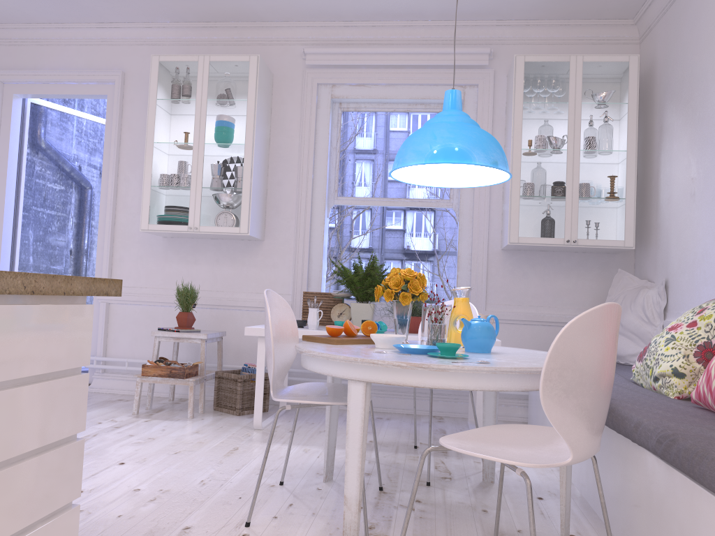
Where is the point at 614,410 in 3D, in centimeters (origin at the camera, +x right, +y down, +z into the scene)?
(92, 51, 221)

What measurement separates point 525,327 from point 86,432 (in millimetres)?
2978

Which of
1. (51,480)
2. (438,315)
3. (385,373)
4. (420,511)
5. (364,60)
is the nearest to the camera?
(51,480)

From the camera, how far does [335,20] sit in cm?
472

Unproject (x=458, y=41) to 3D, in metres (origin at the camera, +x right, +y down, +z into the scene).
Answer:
(0.76, -1.71, 4.69)

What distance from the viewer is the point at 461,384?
194 centimetres

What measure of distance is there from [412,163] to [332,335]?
0.82 meters

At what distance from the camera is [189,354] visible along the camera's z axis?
4804mm

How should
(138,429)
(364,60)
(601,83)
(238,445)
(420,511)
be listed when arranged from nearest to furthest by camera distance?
(420,511), (238,445), (138,429), (601,83), (364,60)

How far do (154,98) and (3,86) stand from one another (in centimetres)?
162

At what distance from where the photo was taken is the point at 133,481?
8.66ft

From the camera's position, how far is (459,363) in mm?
1971

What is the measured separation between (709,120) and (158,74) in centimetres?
362

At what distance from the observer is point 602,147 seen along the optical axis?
13.6 feet

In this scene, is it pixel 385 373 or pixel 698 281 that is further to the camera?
pixel 698 281

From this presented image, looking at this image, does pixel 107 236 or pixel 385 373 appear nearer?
pixel 385 373

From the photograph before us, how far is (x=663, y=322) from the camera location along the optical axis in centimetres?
380

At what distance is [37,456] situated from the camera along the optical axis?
131 centimetres

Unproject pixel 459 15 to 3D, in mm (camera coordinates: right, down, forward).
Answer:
(751, -1853, 4545)

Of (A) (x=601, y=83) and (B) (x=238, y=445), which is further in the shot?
(A) (x=601, y=83)

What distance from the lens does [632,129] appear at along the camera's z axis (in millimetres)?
4121

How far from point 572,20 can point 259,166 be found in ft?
8.30

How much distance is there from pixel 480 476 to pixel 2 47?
16.5 ft
